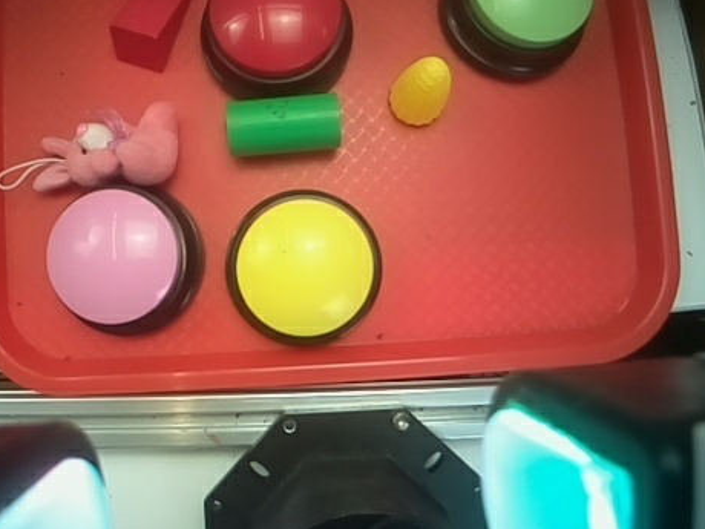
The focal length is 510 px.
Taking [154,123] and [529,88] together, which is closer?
[154,123]

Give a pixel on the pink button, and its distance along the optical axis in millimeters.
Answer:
(117, 255), 244 millimeters

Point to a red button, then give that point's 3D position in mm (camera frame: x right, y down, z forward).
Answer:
(276,16), at (-38, -128, 255)

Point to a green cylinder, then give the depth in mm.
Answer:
[282, 126], 264 mm

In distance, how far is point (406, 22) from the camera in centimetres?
30.7

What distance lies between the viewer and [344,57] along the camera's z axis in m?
0.287

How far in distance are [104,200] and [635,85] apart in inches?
12.53

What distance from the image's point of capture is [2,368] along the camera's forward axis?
25.0 cm

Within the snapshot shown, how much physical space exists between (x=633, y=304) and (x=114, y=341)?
305 millimetres

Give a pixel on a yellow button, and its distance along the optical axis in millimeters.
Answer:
[305, 266], 255 millimeters

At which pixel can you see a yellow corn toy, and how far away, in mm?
(422, 89), 272 mm

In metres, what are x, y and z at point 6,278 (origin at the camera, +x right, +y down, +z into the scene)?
(-0.194, 0.008, 0.262)

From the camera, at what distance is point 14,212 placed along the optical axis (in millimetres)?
266

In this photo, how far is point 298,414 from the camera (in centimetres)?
27.1

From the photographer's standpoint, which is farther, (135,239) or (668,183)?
(668,183)

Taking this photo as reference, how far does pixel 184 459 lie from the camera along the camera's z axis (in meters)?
0.268

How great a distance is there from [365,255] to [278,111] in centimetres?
8.8

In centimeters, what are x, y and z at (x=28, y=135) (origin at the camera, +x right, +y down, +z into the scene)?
(-18.6, -7.5, 27.0)

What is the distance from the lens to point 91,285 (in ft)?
0.791

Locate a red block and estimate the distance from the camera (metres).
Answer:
(154, 16), 0.265 metres

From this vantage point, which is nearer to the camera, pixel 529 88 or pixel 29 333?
pixel 29 333

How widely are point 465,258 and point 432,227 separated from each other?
0.026m

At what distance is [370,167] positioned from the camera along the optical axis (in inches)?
11.66
